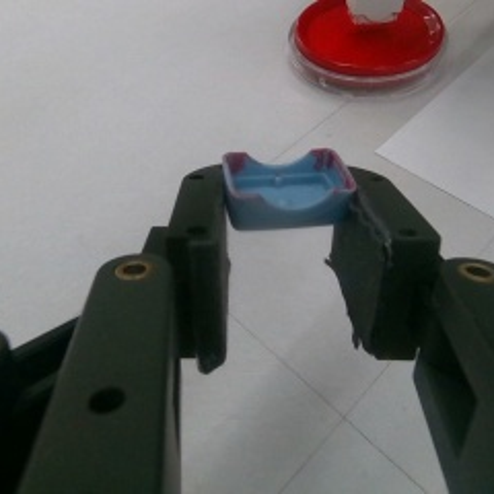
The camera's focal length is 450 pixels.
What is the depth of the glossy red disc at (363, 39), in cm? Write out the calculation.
Actual size ≈ 7.3 cm
Edge pixels: (295, 39), (443, 39)
Size in the image = 443 − 295 = 148 px
Depth = focal length × actual size / size in the image = 450 × 7.3 / 148 = 22.2 cm
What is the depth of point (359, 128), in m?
0.208
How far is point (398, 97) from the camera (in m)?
0.218
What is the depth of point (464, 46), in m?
0.239
